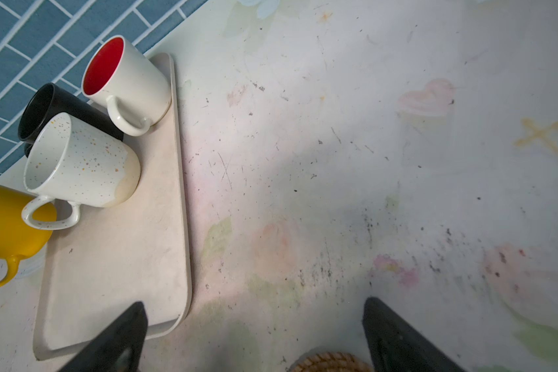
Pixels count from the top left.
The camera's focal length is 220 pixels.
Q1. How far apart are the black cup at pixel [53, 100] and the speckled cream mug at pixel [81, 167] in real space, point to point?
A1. about 11.4 centimeters

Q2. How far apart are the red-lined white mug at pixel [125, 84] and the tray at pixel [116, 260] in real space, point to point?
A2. about 20.7 centimeters

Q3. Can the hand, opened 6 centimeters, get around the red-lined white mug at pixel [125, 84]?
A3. no

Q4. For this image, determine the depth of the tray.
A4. about 28.4 centimeters

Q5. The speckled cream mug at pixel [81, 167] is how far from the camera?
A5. about 23.9 centimeters

